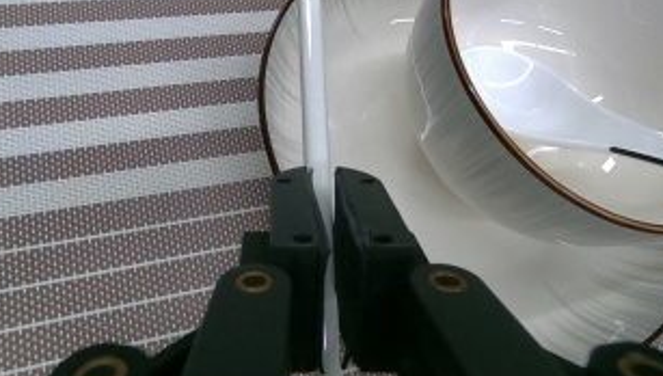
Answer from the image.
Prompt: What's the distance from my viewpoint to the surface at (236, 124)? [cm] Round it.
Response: Approximately 19 cm

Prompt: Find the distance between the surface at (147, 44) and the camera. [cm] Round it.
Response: Approximately 19 cm

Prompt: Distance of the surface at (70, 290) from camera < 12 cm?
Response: No

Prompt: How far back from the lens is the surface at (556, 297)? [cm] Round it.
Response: Approximately 19 cm

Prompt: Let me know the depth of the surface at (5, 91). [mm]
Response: Approximately 165 mm

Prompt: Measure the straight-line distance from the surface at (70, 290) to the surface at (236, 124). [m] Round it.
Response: Approximately 0.09 m

